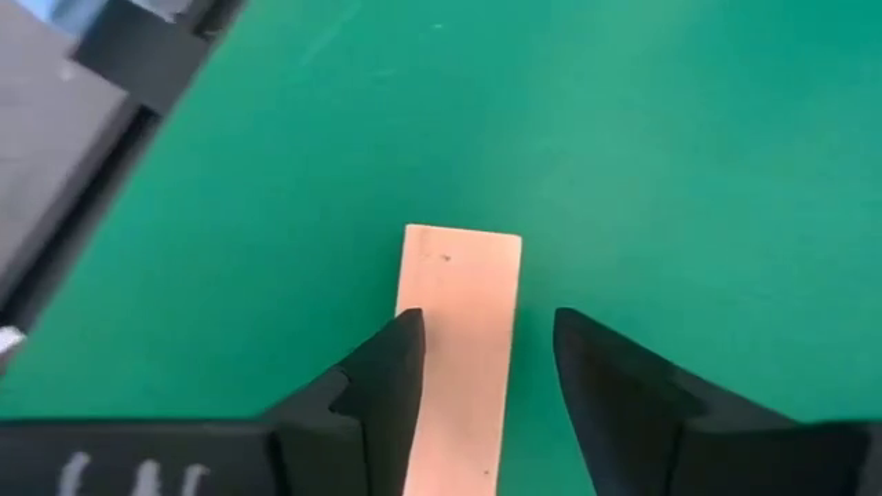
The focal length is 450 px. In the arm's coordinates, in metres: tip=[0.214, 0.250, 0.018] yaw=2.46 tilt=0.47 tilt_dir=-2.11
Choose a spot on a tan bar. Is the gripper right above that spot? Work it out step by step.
Tan bar: at (462, 343)
Spot straight below the gripper: (485, 327)
Gap right in the picture ≈ -0.005 m
Gap up in the picture ≈ -0.003 m
Picture right, in the arm's axes = (cos(yaw), sin(yaw)) = (cos(2.46), sin(2.46)) = (-0.777, 0.630)
Picture up, in the arm's axes = (-sin(yaw), cos(yaw)) = (-0.630, -0.777)
Move = gap right * picture right + gap up * picture up = -0.005 * (-0.777, 0.630) + (-0.003) * (-0.630, -0.777) = (0.006, -0.001) m
New position = tip + move = (0.214, 0.250) + (0.006, -0.001) = (0.220, 0.249) m
Distance to move = sqrt(0.006^2 + (-0.001)^2) = 0.006 m
Lined up (within 0.02 m)? 0.006 < 0.02, so yes
